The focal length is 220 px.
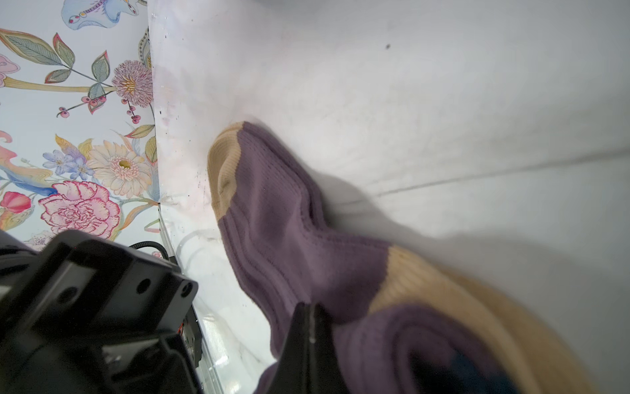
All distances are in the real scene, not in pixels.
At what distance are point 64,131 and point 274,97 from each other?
60.7cm

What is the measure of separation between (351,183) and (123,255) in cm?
10.3

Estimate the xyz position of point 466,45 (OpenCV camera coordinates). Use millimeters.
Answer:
(35, -33, 53)

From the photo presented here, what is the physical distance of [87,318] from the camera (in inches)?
3.43

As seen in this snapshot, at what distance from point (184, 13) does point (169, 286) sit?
0.860 ft

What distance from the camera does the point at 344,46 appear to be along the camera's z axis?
7.7cm

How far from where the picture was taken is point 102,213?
530 millimetres

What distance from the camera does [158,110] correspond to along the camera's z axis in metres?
0.422

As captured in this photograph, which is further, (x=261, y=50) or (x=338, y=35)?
(x=261, y=50)

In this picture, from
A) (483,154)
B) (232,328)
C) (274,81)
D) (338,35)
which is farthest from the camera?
(232,328)

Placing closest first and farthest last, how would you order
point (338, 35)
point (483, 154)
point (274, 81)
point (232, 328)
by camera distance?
point (483, 154)
point (338, 35)
point (274, 81)
point (232, 328)

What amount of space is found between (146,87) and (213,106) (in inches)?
18.62

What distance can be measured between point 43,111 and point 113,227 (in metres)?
0.273

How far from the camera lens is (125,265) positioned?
0.314 ft

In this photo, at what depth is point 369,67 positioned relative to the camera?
0.233ft

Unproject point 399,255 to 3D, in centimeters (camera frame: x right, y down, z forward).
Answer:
(2.6, 1.7, 7.2)

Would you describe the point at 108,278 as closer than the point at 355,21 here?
No

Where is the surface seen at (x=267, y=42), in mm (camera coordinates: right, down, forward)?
(-25, -76, 113)

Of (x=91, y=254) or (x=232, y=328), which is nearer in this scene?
(x=91, y=254)

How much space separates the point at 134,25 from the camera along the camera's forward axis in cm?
45.1

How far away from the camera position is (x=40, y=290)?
7.8 centimetres

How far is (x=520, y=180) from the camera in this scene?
0.050 m

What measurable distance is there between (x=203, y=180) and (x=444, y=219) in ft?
0.764
